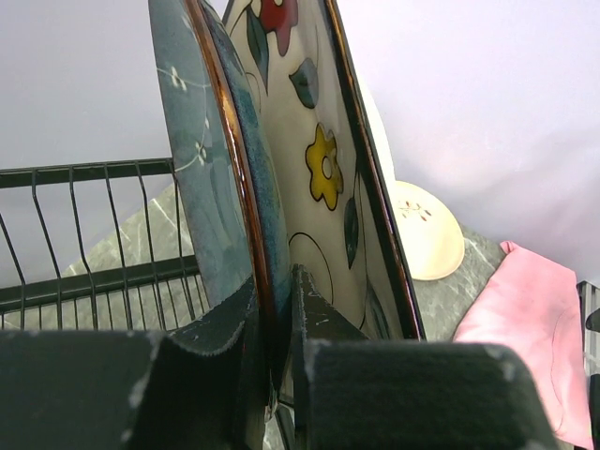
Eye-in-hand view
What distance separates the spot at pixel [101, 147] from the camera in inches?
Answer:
The spot at pixel [101, 147] sits 17.0in from the camera.
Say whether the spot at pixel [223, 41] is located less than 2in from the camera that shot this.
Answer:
Nope.
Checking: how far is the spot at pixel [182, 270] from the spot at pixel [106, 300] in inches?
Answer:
The segment joining the spot at pixel [182, 270] and the spot at pixel [106, 300] has a length of 4.0in.
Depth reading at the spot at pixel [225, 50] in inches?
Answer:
The depth of the spot at pixel [225, 50] is 4.3in.
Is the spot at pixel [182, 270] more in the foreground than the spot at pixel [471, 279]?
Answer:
Yep.
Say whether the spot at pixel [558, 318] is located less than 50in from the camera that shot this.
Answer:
Yep.
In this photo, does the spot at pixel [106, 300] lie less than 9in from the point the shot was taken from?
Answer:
Nope.
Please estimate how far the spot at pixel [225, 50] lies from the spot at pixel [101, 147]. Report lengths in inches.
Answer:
The distance separating the spot at pixel [225, 50] and the spot at pixel [101, 147] is roughly 15.3in.
